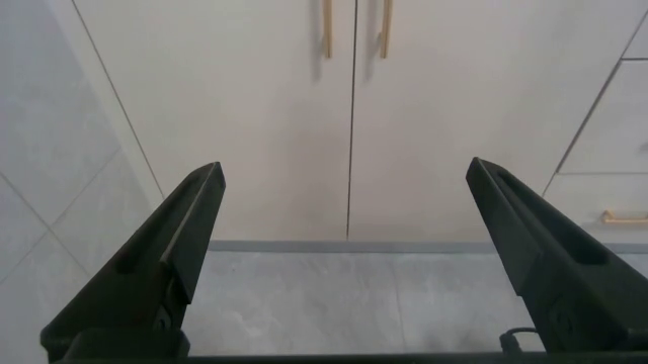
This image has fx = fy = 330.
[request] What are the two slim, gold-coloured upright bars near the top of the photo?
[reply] Door handles
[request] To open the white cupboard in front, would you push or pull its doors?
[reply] Pull
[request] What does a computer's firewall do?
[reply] Blocks unwanted network traffic
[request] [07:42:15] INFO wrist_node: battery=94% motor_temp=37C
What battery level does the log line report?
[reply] 94%
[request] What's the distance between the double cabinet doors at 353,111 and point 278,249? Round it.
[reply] 48 cm
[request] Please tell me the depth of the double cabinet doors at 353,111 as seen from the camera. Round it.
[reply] 56 cm
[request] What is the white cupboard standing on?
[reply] The white cupboard is standing on a grey tiled floor.
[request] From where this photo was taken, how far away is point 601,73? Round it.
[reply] 50 cm
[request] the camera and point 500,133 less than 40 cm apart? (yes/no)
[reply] no
